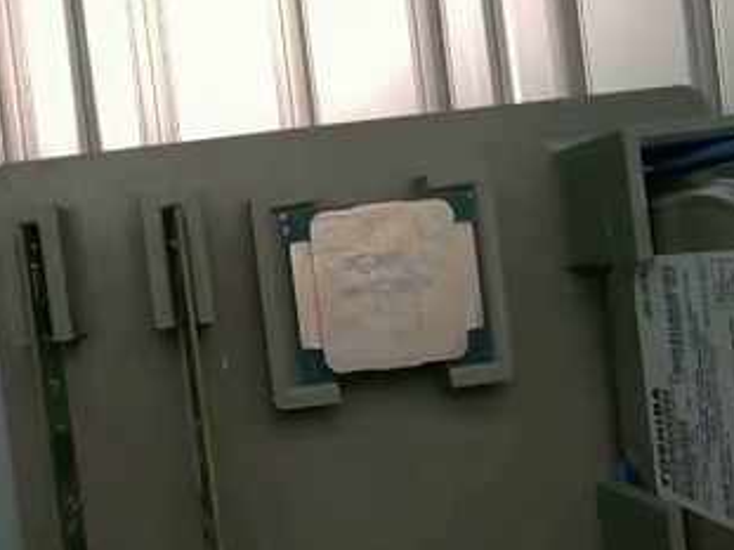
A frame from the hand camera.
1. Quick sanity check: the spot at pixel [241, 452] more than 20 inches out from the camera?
No
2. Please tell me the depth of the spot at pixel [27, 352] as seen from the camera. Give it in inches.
9.6
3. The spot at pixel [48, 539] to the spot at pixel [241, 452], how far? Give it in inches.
2.3
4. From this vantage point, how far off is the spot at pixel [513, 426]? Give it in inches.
10.5
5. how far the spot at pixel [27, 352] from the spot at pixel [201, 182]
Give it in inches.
2.6
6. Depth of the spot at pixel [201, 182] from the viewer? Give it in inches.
10.0
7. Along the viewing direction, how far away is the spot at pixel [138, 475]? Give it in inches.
9.7
